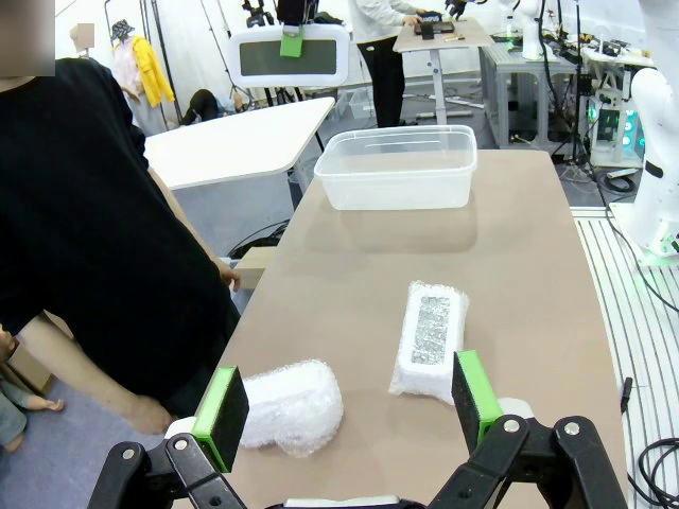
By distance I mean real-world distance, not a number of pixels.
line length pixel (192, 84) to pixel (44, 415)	3995 mm.
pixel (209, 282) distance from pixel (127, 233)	224 mm.
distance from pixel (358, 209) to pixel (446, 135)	267 mm.
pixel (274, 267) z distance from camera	734 mm.
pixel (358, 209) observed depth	813 mm.
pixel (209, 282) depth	739 mm.
